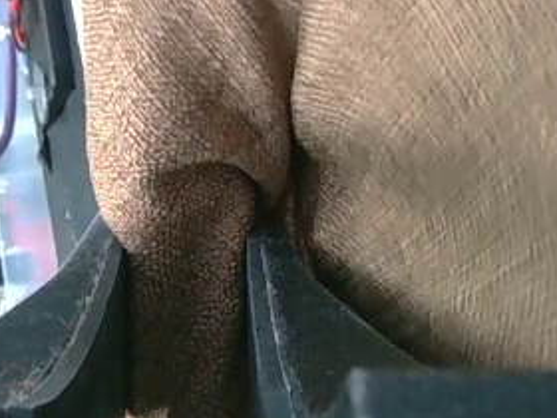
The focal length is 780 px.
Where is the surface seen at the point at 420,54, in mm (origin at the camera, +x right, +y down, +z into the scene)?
(18, -19, 97)

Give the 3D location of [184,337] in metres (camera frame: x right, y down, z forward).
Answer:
(-0.015, 0.020, 0.125)

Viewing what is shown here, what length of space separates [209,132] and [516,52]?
5.0cm

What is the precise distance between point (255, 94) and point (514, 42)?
0.150ft

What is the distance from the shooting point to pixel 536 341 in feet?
0.292

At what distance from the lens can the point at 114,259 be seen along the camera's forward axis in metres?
0.118

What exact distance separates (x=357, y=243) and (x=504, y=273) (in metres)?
0.031

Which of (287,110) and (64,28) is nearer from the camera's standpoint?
(287,110)

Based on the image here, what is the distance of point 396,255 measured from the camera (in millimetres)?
111

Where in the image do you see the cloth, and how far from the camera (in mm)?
(542, 2), 79 mm

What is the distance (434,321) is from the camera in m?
0.105

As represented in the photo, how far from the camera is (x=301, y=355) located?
83mm

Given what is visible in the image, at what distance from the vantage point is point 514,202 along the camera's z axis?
8.8 cm

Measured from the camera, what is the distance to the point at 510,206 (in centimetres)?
8.9

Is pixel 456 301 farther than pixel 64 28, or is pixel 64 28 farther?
pixel 64 28

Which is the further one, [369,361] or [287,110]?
[287,110]

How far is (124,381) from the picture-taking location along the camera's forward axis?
124mm

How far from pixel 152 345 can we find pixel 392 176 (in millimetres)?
46
